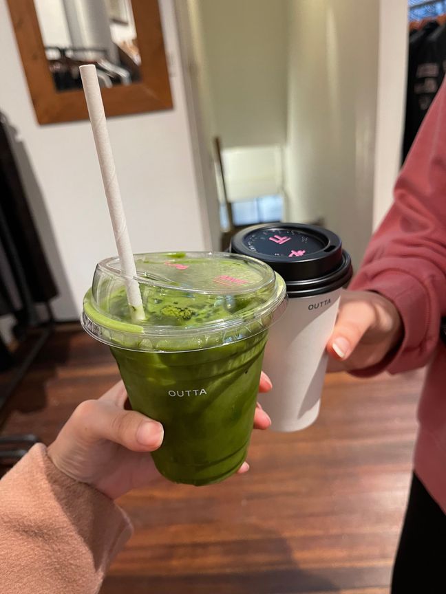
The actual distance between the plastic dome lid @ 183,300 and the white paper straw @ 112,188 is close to 67 mm.
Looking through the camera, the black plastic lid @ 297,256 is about 345 mm away.
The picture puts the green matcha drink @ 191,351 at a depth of 290 mm.
